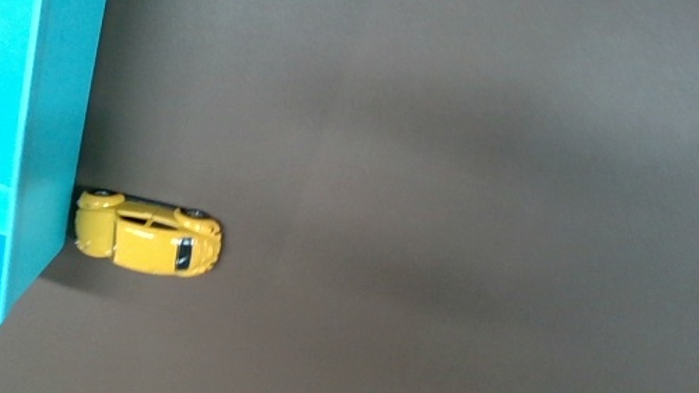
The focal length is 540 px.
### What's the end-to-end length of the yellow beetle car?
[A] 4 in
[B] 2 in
A

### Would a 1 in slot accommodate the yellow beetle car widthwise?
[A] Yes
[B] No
B

